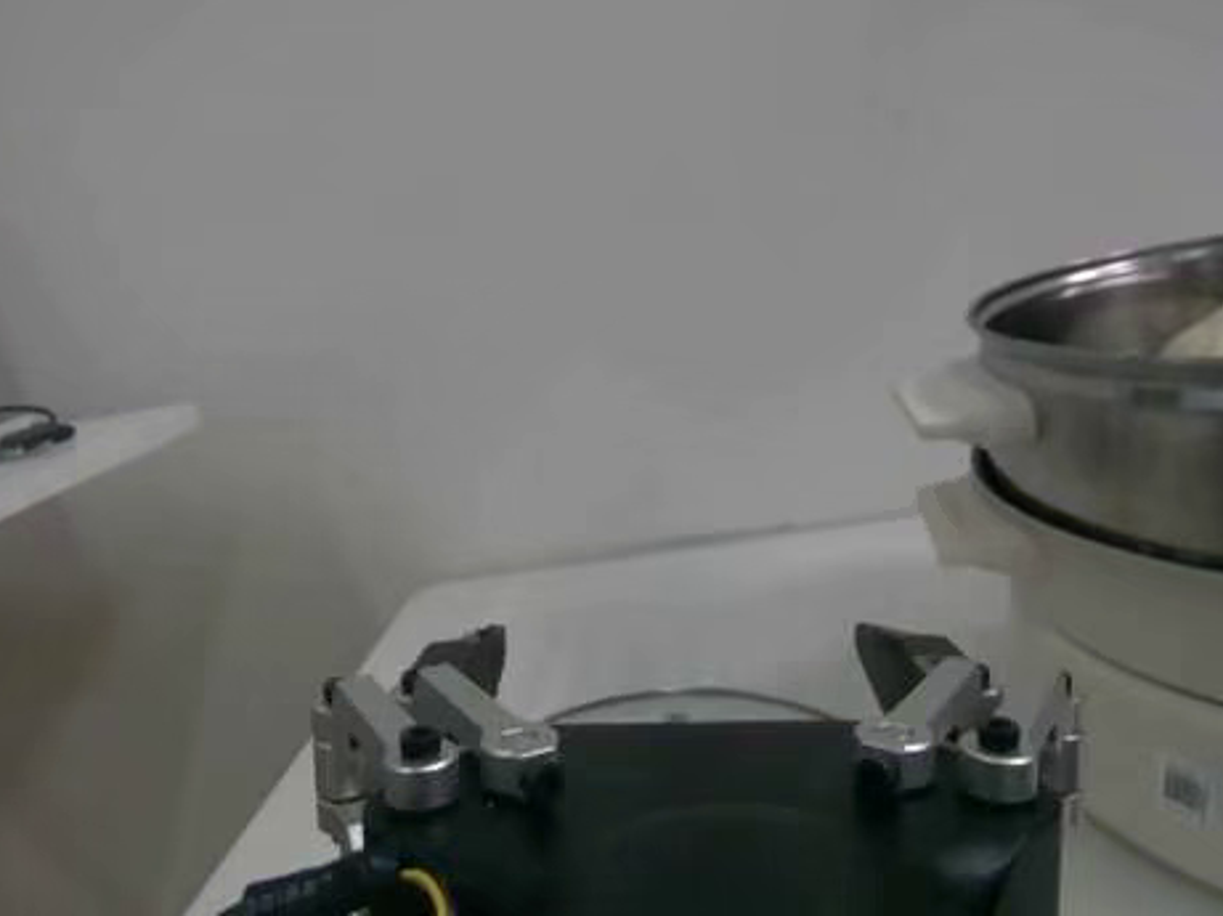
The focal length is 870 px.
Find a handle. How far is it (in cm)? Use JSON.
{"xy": [966, 407], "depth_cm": 35.2}
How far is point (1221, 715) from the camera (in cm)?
29.3
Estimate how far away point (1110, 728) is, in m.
0.334
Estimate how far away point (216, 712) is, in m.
0.865
